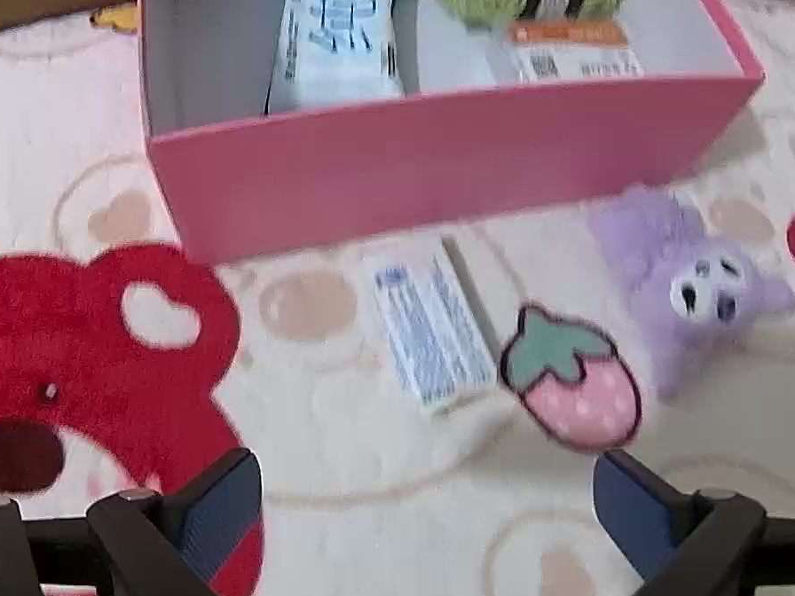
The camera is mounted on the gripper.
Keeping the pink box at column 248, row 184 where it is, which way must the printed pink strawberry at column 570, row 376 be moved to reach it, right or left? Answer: left
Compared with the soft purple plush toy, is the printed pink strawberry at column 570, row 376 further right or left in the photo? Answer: left
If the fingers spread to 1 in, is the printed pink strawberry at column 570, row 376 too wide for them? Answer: yes
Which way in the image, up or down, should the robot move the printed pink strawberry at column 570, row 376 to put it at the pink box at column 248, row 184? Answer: up
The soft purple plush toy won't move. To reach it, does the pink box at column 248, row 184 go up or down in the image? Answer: down
